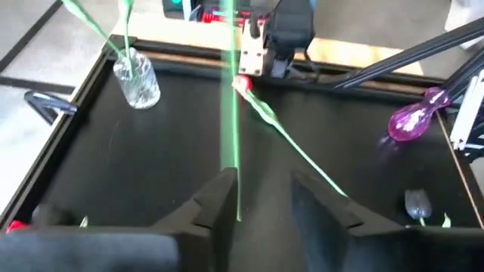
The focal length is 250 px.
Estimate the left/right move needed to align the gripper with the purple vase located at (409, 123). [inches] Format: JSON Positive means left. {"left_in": -11.4}
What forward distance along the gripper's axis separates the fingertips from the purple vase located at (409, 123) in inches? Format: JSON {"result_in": 13.0}
